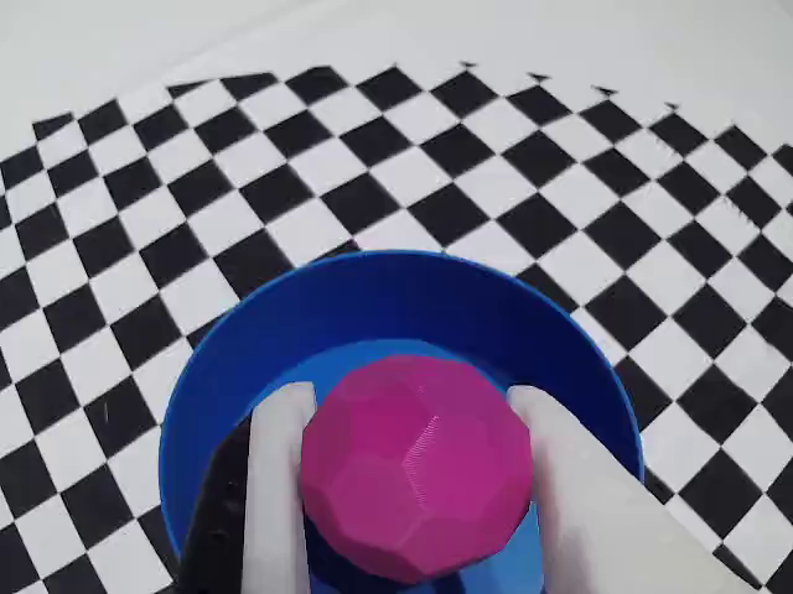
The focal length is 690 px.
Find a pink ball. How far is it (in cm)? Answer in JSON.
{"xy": [416, 470], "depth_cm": 8.3}
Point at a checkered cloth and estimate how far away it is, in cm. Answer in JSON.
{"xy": [153, 207], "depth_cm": 21.2}
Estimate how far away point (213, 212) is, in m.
0.21
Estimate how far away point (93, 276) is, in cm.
19.5
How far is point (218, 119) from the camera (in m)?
0.23
